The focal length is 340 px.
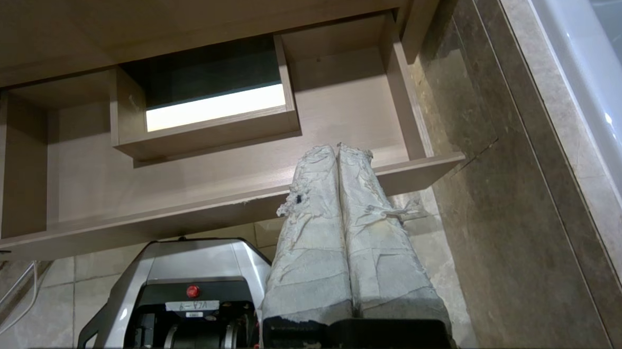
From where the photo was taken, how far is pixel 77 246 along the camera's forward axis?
689mm

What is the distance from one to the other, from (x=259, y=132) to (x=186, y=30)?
26.0cm

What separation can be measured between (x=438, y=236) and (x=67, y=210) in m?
0.975

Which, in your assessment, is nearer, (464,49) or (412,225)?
(464,49)

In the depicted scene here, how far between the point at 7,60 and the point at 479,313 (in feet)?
3.847

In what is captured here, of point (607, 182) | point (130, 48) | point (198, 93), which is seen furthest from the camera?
point (198, 93)

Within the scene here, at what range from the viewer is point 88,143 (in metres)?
0.850

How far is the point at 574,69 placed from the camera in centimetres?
49.2

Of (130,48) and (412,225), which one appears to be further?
(412,225)

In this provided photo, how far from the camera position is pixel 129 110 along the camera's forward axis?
795 mm

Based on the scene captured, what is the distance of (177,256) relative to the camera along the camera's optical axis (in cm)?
77.7

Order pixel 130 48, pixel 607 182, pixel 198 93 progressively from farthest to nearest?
pixel 198 93 → pixel 130 48 → pixel 607 182

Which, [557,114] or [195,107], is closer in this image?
[557,114]

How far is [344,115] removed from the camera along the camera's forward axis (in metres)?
0.835

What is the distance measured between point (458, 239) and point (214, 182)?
2.105ft

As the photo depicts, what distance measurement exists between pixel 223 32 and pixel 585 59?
2.036ft

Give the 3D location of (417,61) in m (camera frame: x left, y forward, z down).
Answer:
(-0.291, 0.930, -0.310)

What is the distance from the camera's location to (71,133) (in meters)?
0.858

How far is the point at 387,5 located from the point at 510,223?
50.2cm

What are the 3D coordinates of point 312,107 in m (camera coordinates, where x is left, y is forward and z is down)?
(-0.004, 0.845, -0.168)

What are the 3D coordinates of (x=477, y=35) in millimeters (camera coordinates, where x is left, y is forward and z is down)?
(-305, 620, -255)

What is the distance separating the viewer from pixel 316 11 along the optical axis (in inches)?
27.01

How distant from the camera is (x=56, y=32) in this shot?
597 mm
